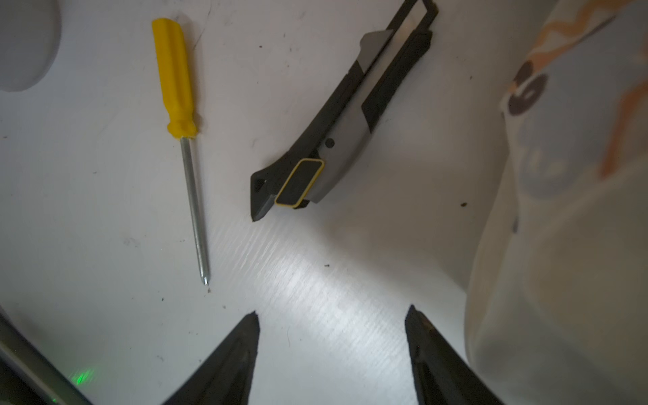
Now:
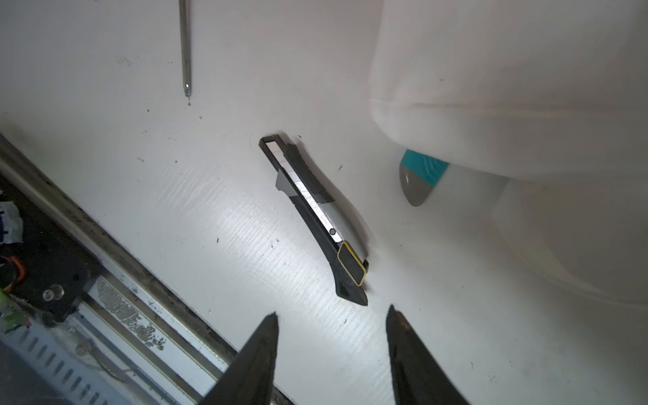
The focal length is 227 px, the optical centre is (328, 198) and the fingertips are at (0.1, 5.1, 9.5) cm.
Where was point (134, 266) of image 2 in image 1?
out of view
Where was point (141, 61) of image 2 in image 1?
[149, 240]
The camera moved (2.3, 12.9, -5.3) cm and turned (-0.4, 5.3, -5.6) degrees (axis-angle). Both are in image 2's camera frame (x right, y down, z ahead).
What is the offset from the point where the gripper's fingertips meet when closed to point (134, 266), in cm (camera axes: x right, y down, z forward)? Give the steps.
In image 1: out of view, so can't triangulate
Estimated depth ≈ 21.4 cm
Right of the camera ≈ -18.3 cm
Down from the camera ≈ 6.0 cm
Offset = (right, down, depth) − fingertips = (-18.3, 6.0, 21.4) − (0.1, 5.1, 9.5) = (-18.4, 0.9, 11.9) cm
Would the fingertips close on that exact spot? no
